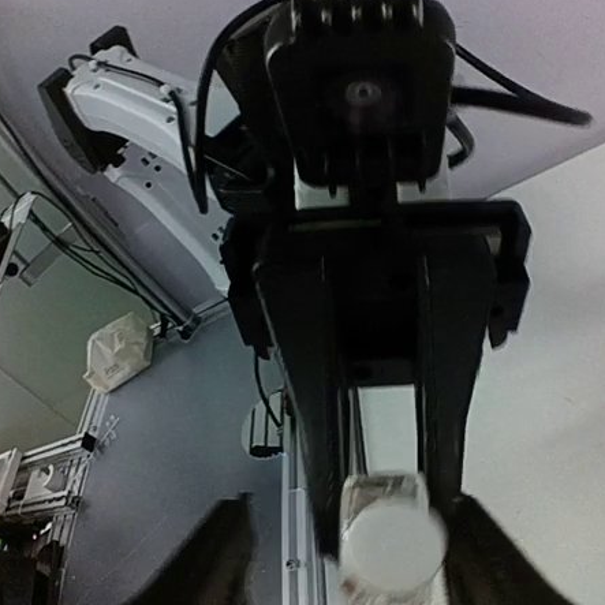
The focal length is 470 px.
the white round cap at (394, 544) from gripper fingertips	0.010 metres
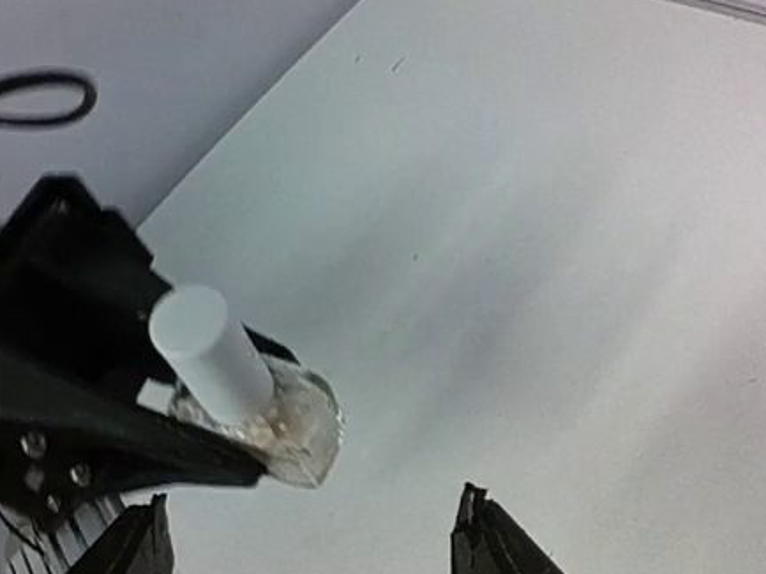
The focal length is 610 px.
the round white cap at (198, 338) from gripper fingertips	0.040 metres
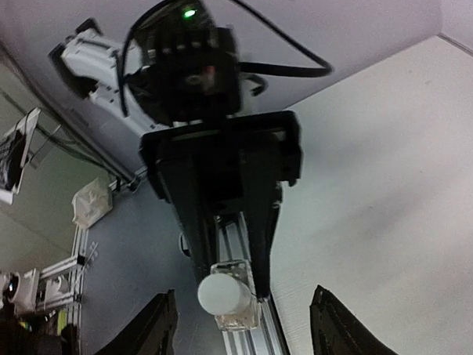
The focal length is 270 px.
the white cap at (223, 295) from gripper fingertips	0.016 metres
